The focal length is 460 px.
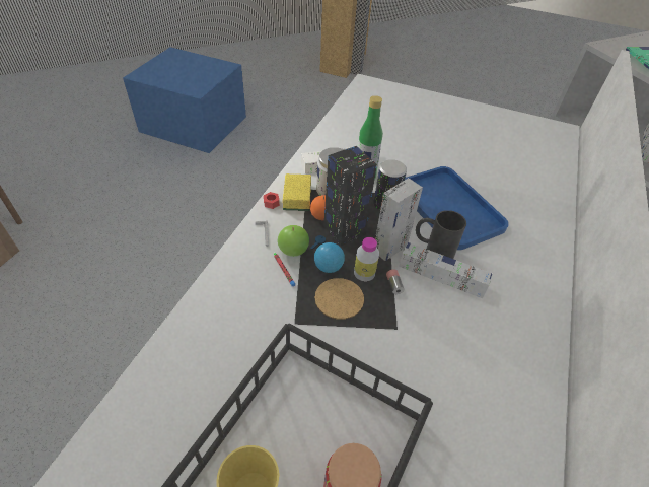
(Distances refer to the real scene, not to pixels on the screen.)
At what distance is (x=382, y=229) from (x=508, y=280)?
31.1 centimetres

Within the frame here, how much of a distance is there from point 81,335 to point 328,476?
1565mm

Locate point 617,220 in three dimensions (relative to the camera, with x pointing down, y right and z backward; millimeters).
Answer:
(-46, 586, -912)

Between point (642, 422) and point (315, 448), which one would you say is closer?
point (642, 422)

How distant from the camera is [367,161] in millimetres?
950

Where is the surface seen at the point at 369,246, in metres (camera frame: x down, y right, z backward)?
(0.005, 0.093, -0.942)

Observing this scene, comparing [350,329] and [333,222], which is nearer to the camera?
[350,329]

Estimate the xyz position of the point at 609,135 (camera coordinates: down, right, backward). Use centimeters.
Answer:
(-27.3, 72.1, -115.0)

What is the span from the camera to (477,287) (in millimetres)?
973

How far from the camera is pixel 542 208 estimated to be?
120.1 centimetres

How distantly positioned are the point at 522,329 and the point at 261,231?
619mm

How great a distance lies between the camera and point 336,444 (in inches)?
30.16

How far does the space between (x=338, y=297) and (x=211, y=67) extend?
2197 mm

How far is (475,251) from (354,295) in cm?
32.9

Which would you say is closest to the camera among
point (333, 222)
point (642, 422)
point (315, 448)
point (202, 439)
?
point (642, 422)

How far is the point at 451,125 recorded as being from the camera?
4.778 ft

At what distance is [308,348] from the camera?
83.7 centimetres

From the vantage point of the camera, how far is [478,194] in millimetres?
1198

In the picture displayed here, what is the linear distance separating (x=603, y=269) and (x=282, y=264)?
2.150ft

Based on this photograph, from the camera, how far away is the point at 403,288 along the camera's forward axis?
972mm

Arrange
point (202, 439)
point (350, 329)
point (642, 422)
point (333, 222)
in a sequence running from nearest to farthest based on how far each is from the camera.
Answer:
point (642, 422) → point (202, 439) → point (350, 329) → point (333, 222)

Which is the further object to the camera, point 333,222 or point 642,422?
point 333,222

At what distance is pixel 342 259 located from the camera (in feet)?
3.234
